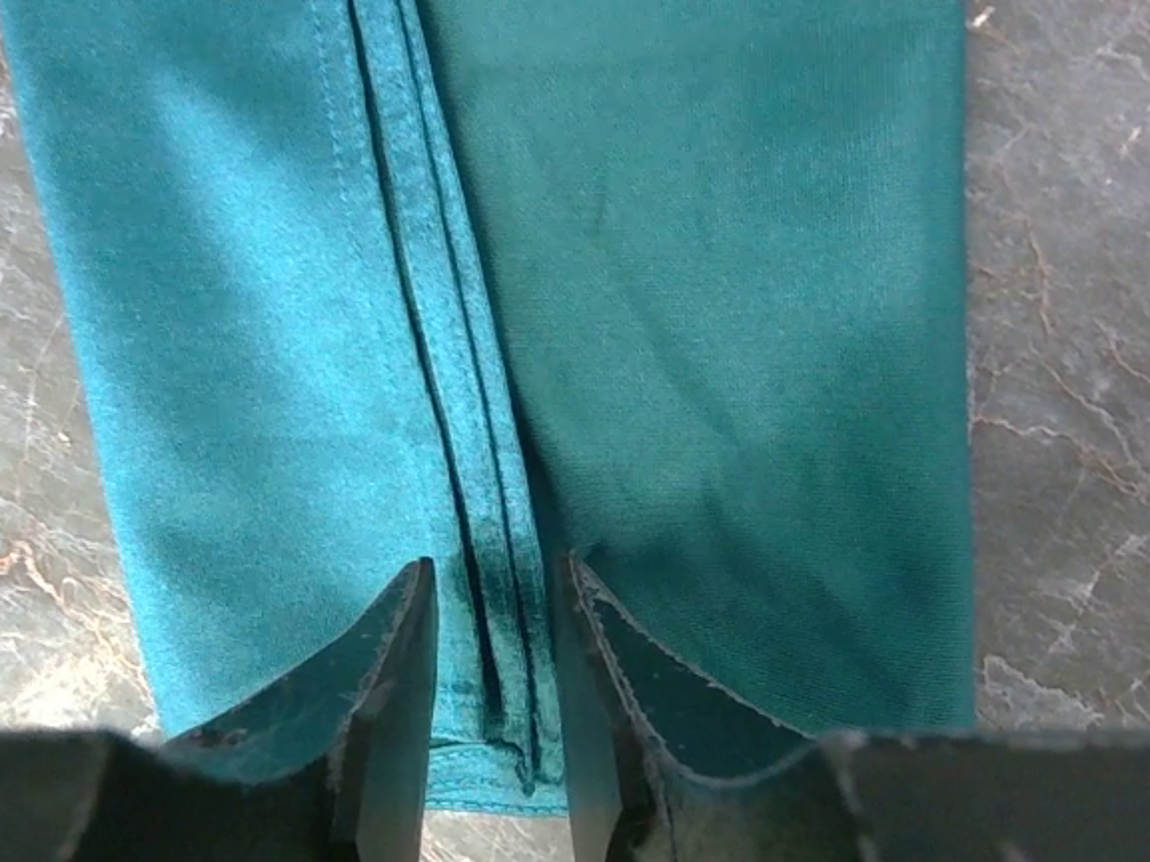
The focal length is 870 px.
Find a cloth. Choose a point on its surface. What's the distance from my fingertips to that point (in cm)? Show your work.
Where the fingertips would meet: at (495, 579), depth: about 15.0 cm
Cloth: at (512, 268), depth: about 15.0 cm
Forward = object depth - fingertip depth = 15.0 - 15.0 = 0.0 cm
Right of the fingertips: about 0.3 cm
Down from the fingertips: about -5.4 cm
Distance = sqrt(forward^2 + right^2 + down^2) = sqrt(0.0^2 + 0.3^2 + (-5.4)^2) = 5.4 cm
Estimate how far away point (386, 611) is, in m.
0.117
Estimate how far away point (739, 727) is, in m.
0.079
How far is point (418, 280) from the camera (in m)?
0.149
